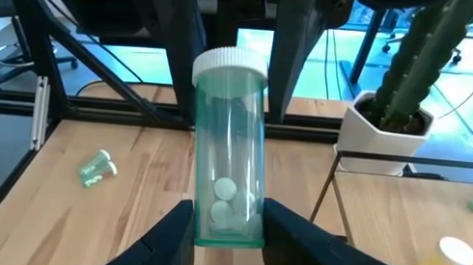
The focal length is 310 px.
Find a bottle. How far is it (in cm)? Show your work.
Location: (229, 75)
Endpoints: (230, 47), (230, 247)
Apparent size = 247 - 47 = 200 px
Physical size: about 6.7 cm
Depth = focal length * physical size / apparent size = 310 * 6.7 / 200 = 10.4 cm
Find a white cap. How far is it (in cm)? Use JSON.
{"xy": [457, 250], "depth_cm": 25.7}
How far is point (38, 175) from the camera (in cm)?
58.3
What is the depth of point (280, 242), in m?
0.08
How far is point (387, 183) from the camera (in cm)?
39.4
